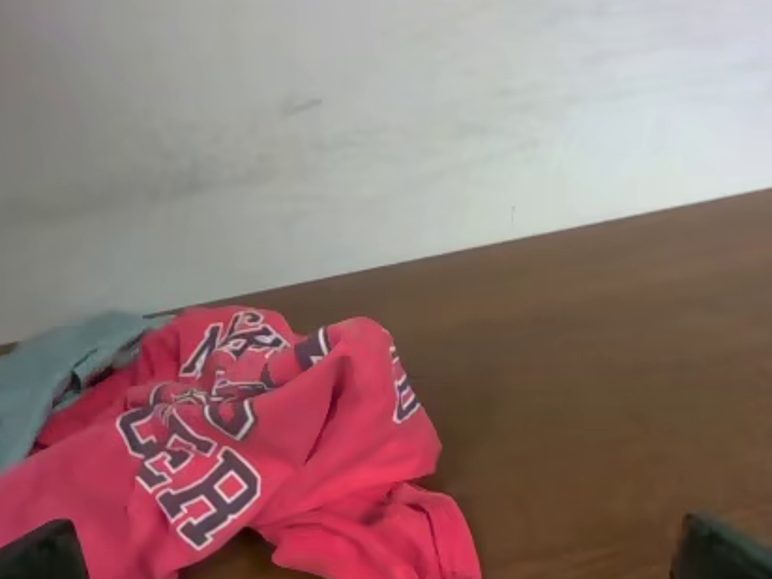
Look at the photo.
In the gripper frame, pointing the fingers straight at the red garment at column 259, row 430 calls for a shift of 5.8 cm to the left and 9.4 cm down.
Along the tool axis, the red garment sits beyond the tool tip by 16.7 cm.
